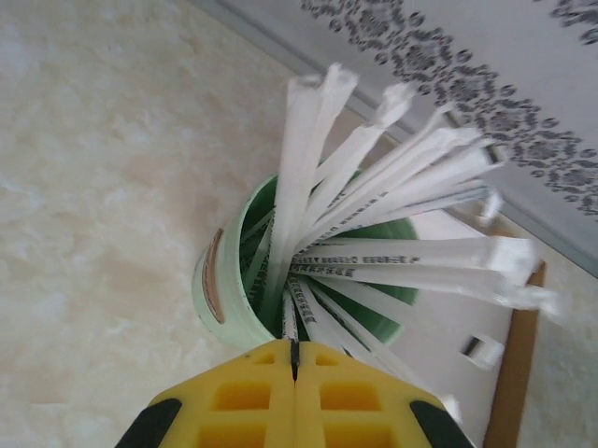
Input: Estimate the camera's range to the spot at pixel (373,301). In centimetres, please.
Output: 20.0cm.
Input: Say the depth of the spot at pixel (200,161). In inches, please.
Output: 13.2in.
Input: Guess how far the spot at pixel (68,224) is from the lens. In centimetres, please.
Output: 28.3cm.
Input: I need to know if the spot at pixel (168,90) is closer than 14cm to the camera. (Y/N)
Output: N.
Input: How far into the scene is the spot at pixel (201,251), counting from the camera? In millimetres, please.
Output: 315mm.
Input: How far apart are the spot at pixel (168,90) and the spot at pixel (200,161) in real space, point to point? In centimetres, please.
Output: 7.5cm.
